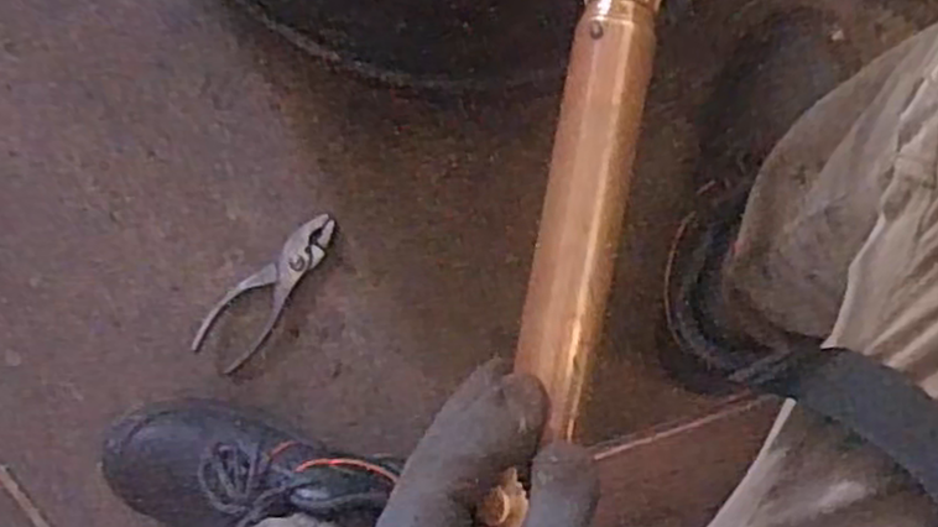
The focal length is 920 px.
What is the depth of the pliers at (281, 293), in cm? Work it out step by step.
Edges: (336, 221), (220, 370)
True size parallel to the image plane ≈ 14.7 cm
Size in the image = sqrt((336 - 220)^2 + (370 - 221)^2) = 189 px
Depth = focal length * true size / size in the image = 920 * 14.7 / 189 = 71.6 cm
